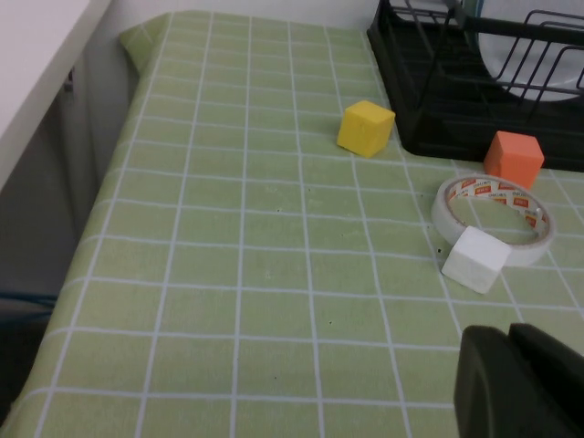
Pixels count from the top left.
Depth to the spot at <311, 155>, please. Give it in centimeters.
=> Approx. 51.0 cm.
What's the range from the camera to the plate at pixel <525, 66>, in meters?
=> Approx. 0.613 m.
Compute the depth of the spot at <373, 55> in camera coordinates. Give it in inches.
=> Approx. 28.4 in.
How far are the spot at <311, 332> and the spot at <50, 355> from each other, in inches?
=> Approx. 6.0 in.
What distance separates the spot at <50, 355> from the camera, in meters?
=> Approx. 0.312 m.
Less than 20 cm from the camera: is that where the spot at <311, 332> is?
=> Nope.
